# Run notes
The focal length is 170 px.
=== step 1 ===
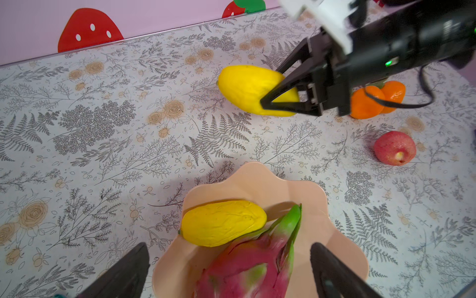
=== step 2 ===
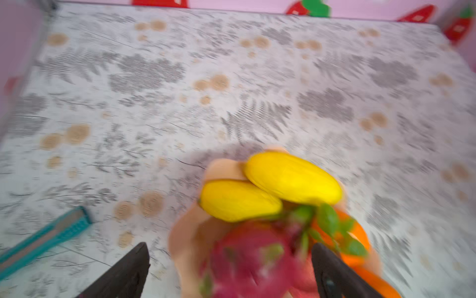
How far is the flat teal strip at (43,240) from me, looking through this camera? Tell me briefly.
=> About 21.9 cm.
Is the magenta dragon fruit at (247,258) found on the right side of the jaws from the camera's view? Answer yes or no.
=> Yes
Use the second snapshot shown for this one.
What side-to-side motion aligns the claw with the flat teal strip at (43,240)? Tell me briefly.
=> Something like 24.7 cm to the left.
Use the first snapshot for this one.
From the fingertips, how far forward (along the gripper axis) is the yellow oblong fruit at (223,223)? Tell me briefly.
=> Roughly 9.1 cm.
